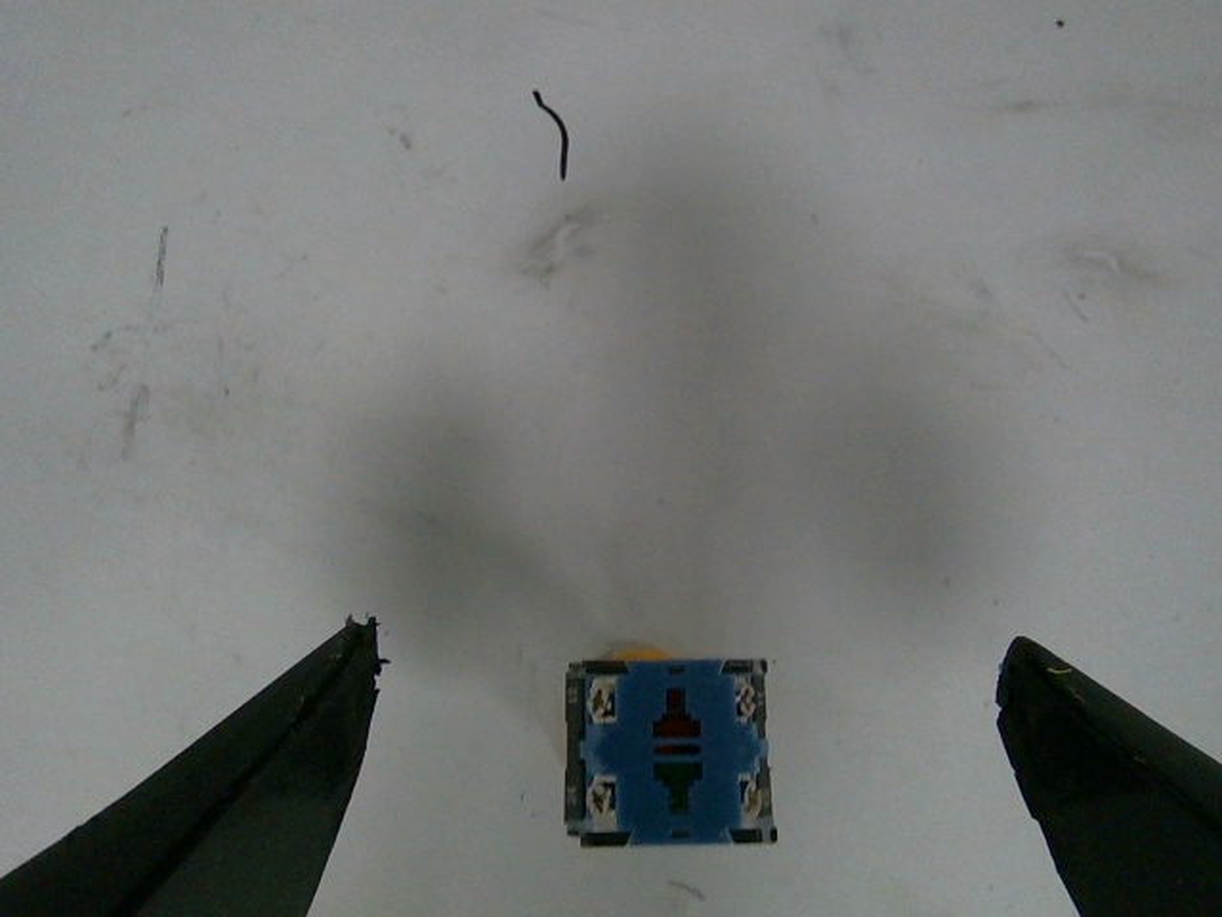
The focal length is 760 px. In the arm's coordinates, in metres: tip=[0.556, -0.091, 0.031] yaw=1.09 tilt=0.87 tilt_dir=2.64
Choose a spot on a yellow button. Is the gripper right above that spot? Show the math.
Yellow button: at (671, 749)
Spot straight below the gripper: (654, 654)
Gap right in the image ≈ 0.003 m
Gap up in the image ≈ -0.015 m
Image right, in the arm's axes = (cos(yaw), sin(yaw)) = (cos(1.09), sin(1.09)) = (0.462, 0.887)
Image up, in the arm's axes = (-sin(yaw), cos(yaw)) = (-0.887, 0.462)
Move = gap right * image right + gap up * image up = 0.003 * (0.462, 0.887) + (-0.015) * (-0.887, 0.462) = (0.015, -0.004) m
Target = tip + move = (0.556, -0.091) + (0.015, -0.004) = (0.571, -0.095) m
Length of the move = sqrt(0.015^2 + (-0.004)^2) = 0.016 m
Lined up (within 0.02 m)? 0.016 < 0.02, so yes
